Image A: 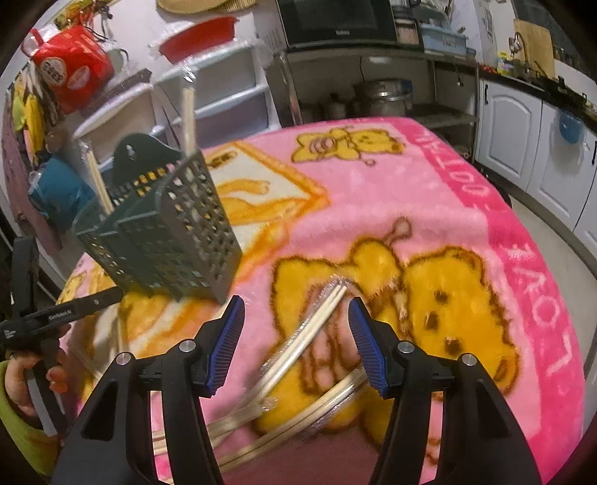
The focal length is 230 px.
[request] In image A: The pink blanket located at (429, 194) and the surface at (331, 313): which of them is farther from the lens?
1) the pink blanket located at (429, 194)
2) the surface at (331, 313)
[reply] 1
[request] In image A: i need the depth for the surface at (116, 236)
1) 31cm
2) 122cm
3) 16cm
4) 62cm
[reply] 3
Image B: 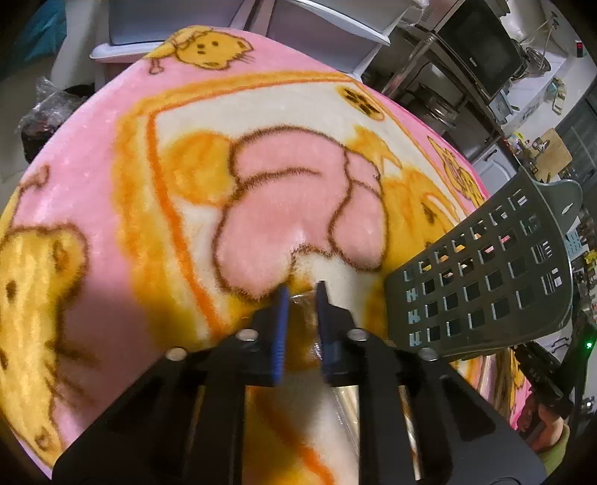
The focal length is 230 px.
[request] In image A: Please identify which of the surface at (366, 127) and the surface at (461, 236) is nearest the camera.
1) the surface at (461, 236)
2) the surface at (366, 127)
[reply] 1
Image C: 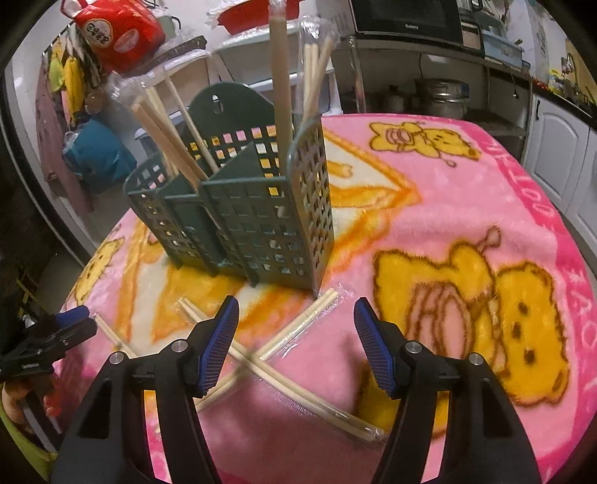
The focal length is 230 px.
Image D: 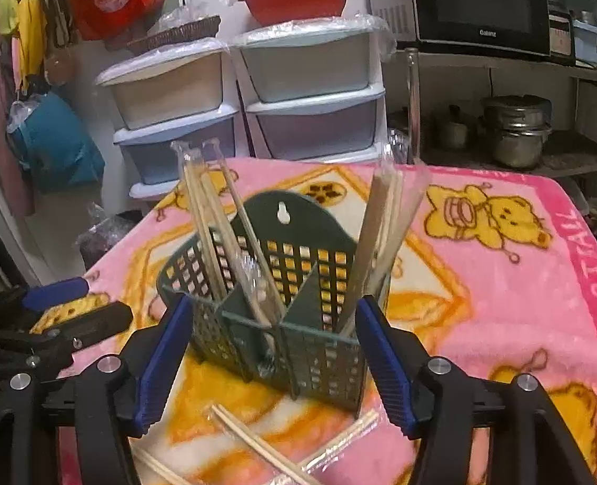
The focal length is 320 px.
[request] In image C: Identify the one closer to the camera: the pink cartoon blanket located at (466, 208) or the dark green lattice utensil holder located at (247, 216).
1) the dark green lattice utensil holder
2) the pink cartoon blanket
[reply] 1
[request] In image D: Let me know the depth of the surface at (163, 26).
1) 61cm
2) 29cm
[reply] 1
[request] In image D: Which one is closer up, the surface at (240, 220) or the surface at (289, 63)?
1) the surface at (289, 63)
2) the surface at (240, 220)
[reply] 2
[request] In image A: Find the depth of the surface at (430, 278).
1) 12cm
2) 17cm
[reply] 2
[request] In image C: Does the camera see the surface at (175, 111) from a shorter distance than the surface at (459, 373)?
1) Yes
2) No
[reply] 2
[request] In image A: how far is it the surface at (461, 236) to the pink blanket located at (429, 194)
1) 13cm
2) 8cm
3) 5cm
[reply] 2
